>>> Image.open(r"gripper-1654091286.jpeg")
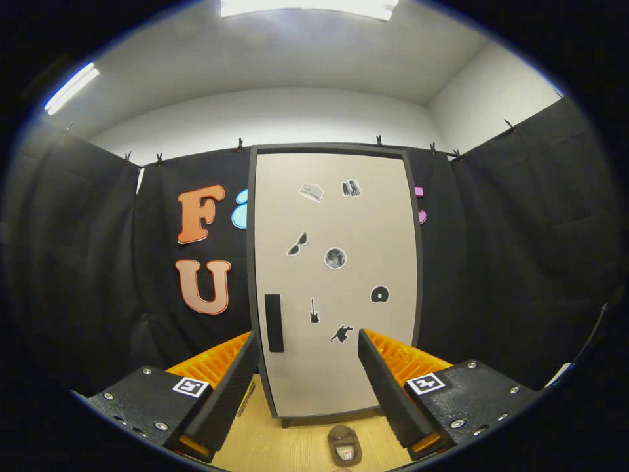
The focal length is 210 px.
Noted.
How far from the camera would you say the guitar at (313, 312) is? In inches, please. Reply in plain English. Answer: 15.6in or so.
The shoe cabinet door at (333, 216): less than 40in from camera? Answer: yes
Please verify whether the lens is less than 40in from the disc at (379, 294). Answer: yes
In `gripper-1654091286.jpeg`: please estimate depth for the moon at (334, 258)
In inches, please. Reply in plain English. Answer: About 16.3in from the camera.
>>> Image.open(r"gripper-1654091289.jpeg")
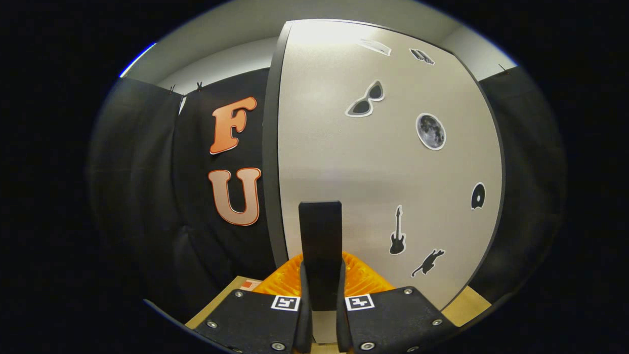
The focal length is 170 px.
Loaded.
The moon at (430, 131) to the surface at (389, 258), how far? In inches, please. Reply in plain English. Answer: About 6.5in apart.
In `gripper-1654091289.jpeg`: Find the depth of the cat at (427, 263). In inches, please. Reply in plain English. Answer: Approximately 5.6in.
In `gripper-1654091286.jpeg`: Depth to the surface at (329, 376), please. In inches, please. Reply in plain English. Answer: Looks like 14.9in.
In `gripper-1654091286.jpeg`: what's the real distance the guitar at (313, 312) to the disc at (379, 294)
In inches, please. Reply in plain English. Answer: They're about 5.5in apart.
